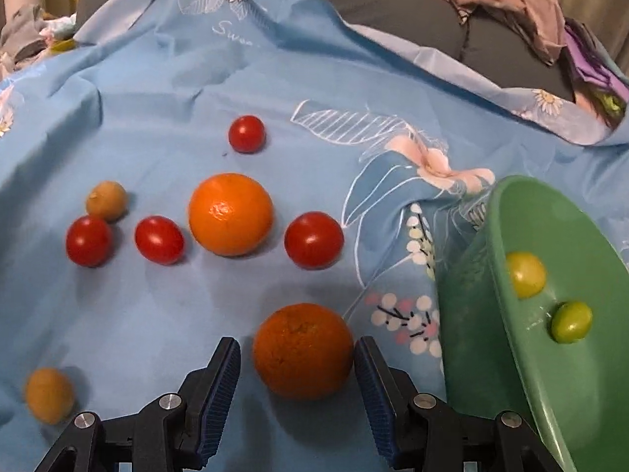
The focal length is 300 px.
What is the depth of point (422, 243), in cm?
15.0
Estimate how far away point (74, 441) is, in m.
0.052
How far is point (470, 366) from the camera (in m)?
0.100
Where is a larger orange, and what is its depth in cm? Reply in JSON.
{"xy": [230, 213], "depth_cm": 14.2}
